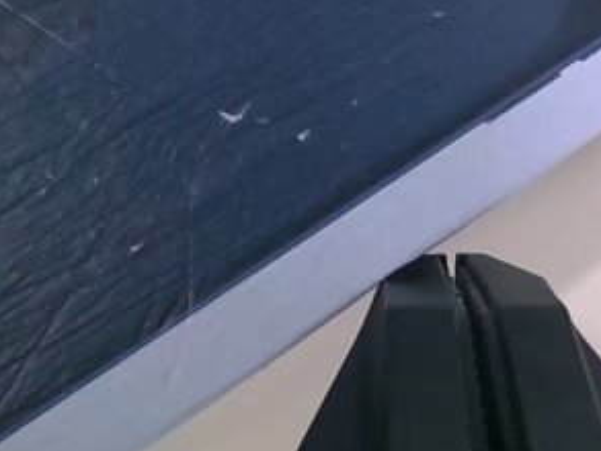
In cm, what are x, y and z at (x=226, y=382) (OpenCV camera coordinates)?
(-0.7, 1.6, 8.4)

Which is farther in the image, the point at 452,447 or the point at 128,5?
the point at 128,5

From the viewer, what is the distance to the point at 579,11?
0.311 feet

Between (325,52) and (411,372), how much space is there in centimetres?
4.0

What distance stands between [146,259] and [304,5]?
0.111 feet

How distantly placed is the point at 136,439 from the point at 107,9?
0.046 m

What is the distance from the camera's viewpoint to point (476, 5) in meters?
0.095

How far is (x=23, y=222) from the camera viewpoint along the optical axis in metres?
0.087

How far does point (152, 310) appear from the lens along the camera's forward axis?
8.7 cm

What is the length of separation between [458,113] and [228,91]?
26mm

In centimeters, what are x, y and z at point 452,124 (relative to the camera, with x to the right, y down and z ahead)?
(1.8, -1.2, 9.2)

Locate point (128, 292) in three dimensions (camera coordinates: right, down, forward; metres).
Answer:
(-0.018, 0.007, 0.087)

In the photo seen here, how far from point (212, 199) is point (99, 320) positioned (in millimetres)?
17

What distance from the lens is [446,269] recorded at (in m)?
0.087

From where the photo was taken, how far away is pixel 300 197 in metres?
0.090

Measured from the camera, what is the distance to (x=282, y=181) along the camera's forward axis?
90 mm

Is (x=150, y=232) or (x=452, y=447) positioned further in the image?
(x=150, y=232)

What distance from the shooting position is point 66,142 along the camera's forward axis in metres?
0.089

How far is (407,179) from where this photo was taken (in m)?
0.087

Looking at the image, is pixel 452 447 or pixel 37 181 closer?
pixel 452 447

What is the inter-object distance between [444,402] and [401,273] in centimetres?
1.9
